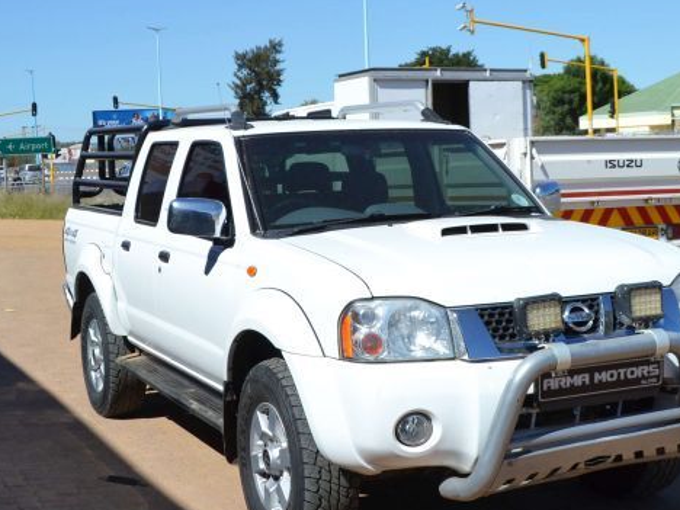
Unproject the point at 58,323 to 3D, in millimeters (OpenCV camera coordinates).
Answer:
(-2902, 711, 13566)

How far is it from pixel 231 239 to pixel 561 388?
1.96 metres

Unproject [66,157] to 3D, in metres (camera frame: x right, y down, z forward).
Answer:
(-13.23, -4.69, 63.83)

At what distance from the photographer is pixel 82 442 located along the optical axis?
804cm

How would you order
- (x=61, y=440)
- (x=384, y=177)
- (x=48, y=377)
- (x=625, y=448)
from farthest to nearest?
1. (x=48, y=377)
2. (x=61, y=440)
3. (x=384, y=177)
4. (x=625, y=448)

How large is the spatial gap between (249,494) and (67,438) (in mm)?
2597

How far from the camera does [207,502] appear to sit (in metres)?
6.63

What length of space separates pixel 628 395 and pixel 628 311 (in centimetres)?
35

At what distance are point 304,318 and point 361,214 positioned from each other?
3.64ft

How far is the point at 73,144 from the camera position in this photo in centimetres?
6913

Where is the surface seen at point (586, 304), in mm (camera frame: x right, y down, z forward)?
(1012, 202, 5246)

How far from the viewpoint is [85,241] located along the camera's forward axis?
8809mm

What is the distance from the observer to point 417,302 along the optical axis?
16.7 ft

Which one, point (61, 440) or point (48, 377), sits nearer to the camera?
point (61, 440)

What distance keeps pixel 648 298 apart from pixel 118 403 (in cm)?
423

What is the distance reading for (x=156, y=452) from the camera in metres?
7.72

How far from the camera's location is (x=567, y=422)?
518 centimetres

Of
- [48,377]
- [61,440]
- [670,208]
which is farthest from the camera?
[670,208]

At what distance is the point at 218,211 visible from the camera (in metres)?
6.23

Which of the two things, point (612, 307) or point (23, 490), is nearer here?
point (612, 307)

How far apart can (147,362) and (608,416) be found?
3395 mm

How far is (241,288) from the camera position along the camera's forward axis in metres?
5.98

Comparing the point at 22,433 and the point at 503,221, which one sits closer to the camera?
the point at 503,221
